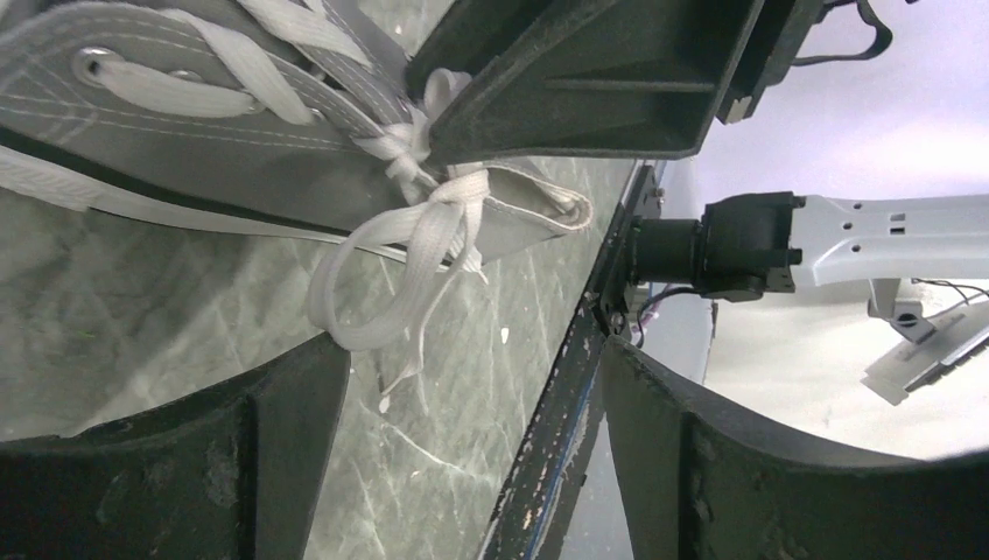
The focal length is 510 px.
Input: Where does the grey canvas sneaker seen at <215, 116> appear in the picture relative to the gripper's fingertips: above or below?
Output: In the picture, the grey canvas sneaker seen at <215, 116> is above the gripper's fingertips.
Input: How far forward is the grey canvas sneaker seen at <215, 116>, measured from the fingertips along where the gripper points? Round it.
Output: Ignoring sideways offset, the grey canvas sneaker seen at <215, 116> is ahead of the fingertips along the approach axis by 1 in.
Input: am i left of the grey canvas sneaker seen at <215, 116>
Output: No
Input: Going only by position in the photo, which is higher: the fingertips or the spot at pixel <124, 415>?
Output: The fingertips are higher in the photo.
